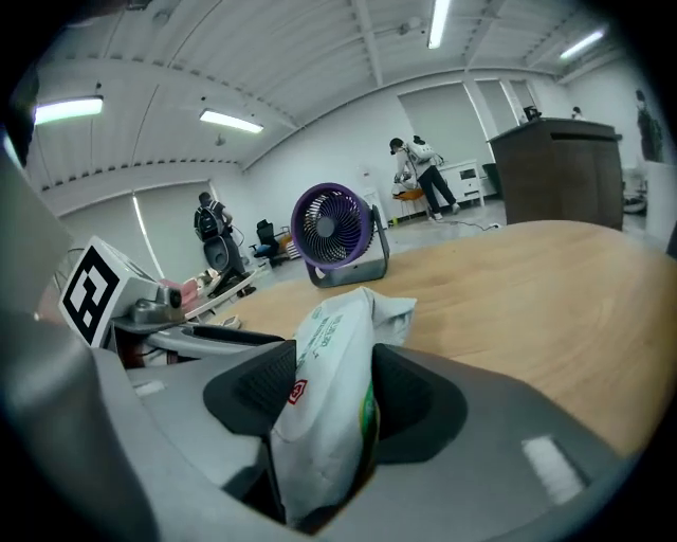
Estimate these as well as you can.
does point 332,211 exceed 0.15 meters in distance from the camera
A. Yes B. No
A. Yes
